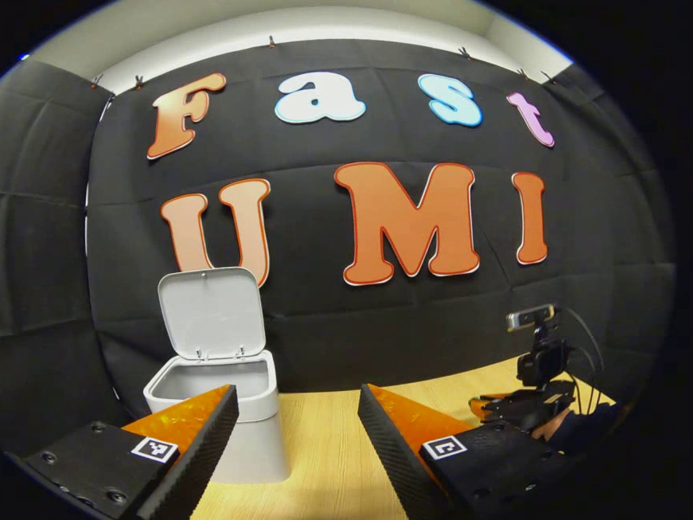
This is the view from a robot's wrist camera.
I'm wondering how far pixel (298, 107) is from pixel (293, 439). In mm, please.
Estimated: 1035 millimeters.
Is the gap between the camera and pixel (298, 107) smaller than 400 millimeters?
no
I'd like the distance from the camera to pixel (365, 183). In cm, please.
59.8 centimeters or so.
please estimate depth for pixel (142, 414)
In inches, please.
Depth: 20.6 inches.
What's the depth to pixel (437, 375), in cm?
Somewhere near 71.7 centimeters.
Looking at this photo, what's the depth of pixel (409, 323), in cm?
Depth: 66.4 centimeters.
